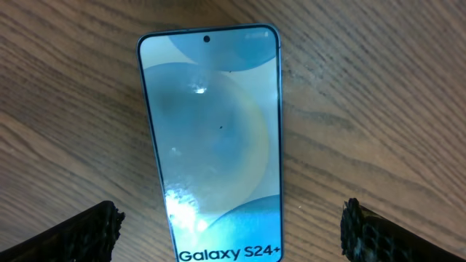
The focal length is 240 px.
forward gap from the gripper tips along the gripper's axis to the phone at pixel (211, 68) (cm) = 5.8
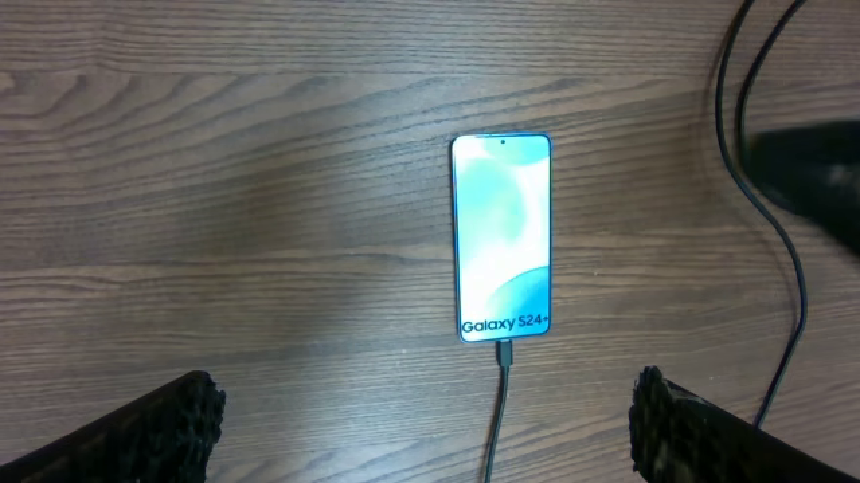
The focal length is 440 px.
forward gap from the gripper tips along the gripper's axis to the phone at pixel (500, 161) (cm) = 24.2
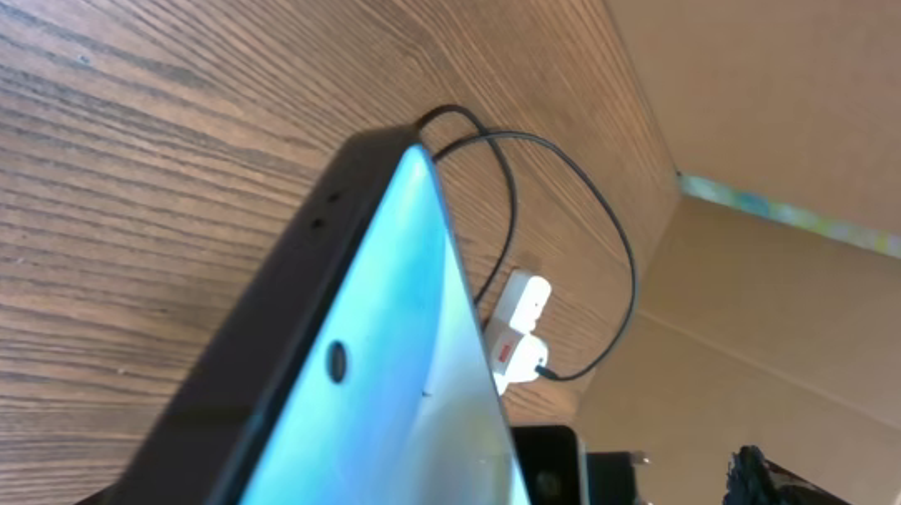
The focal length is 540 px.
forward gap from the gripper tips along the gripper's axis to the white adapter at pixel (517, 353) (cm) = 37.6
